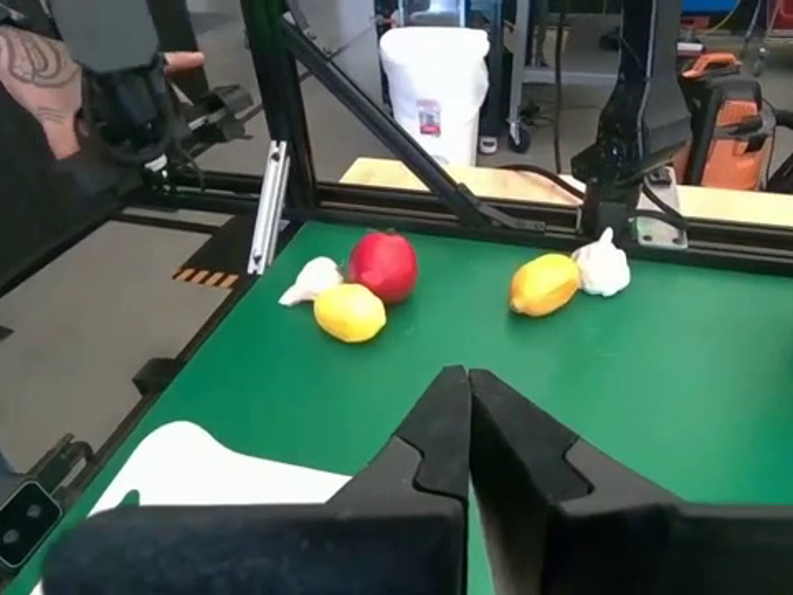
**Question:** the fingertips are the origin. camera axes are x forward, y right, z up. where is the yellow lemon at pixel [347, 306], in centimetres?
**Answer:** (36.7, -7.4, 1.2)

